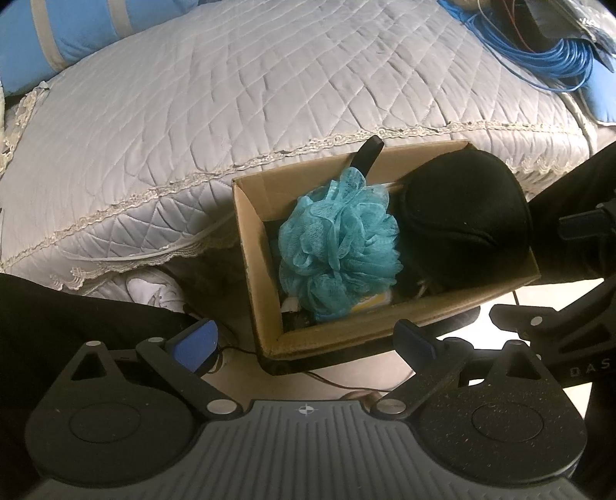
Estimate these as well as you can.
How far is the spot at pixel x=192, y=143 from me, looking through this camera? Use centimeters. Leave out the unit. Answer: 29.3
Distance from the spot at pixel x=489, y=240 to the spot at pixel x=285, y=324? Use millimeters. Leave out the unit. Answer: 209
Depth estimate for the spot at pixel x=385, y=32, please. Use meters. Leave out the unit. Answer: 0.375
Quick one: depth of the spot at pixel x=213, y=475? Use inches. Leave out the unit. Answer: 1.5
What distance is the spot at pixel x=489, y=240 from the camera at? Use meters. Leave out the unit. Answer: 0.201
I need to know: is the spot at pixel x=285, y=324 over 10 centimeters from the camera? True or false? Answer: True
